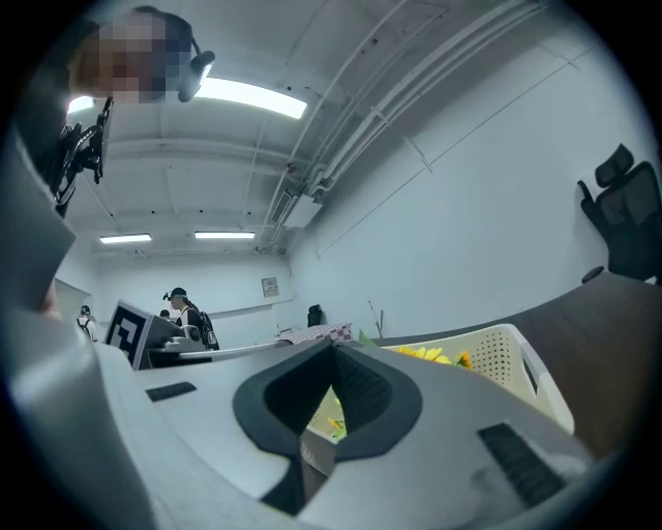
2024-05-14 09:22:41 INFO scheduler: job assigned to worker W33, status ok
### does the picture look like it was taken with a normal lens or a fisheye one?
it looks like a fisheye lens, with curved lines and dark rounded corners.

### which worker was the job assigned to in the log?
the job was assigned to worker W33.

### Estimate the real-world distance between the flowers at (429, 355) and the spot at (254, 260). Reply in plain English.
The actual distance between the flowers at (429, 355) and the spot at (254, 260) is close to 4.55 metres.

### In this picture, how far from the camera is the flowers at (429, 355)? Reply in plain English.
From the viewpoint of this photo, the flowers at (429, 355) are 0.19 metres away.

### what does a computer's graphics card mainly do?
it handles drawing images and video so they can be shown on a screen.

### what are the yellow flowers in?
they're in a light-coloured plastic basket with holes in its side.

### What's the distance to the spot at (289, 260) from the camera position? Reply in plain English.
Looking through the camera, the spot at (289, 260) is about 4.54 metres away.

### From where the camera stands, is the spot at (202, 155) or the spot at (254, 260) closer? Reply in plain English.
Checking the spot at (202, 155) against the spot at (254, 260), the one with less depth is the spot at (202, 155).

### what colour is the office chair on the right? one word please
black

